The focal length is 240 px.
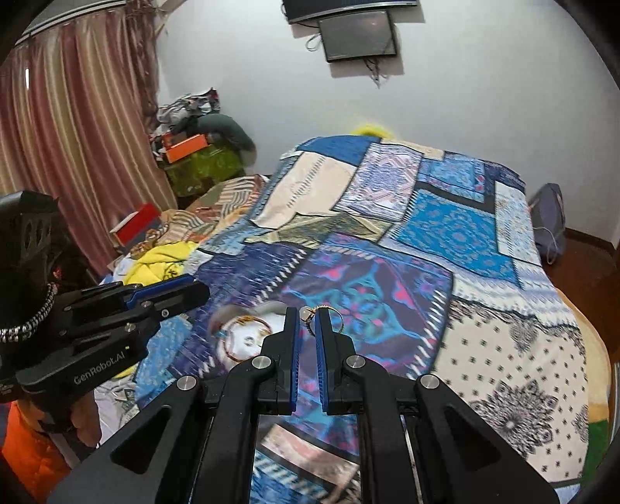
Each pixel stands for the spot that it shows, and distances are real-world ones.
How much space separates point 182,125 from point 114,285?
161.2 centimetres

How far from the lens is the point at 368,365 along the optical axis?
0.074 m

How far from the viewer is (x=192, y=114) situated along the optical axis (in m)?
1.323

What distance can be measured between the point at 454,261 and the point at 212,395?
16.02 inches

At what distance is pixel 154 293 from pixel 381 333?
215mm

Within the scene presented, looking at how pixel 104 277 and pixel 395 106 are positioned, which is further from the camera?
pixel 104 277

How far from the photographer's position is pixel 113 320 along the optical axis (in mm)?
100

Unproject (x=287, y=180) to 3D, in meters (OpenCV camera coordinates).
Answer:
(-0.040, -0.206, 0.626)

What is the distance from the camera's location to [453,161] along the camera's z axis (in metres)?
0.557

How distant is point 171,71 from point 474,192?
2384 millimetres

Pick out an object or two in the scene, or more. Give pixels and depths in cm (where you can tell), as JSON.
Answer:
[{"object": "curtain", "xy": [78, 128]}, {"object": "orange box", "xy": [186, 149], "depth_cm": 133.0}, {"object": "thin gold ring", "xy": [321, 308]}]

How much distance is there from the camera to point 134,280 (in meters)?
0.489

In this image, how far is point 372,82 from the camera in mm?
1033

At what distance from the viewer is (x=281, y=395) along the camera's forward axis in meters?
0.067

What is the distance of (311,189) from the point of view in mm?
612

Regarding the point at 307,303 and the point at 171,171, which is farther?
the point at 171,171

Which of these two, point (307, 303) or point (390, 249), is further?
point (390, 249)

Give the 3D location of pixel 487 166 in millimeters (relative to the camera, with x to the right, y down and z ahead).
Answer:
(537, -261, 503)
